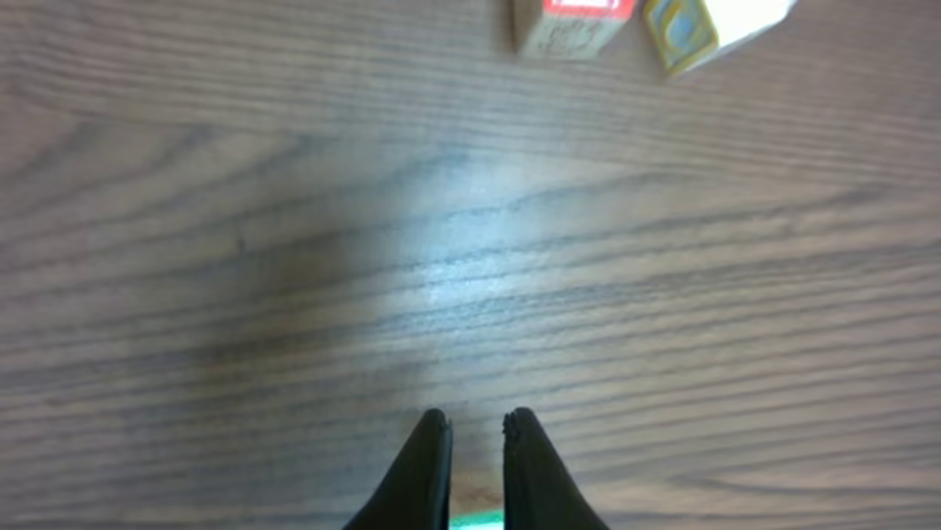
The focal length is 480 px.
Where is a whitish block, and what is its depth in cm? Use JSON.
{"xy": [566, 28], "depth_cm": 15.6}
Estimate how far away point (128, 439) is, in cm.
14.6
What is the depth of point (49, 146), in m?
0.144
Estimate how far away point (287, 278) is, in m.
0.157
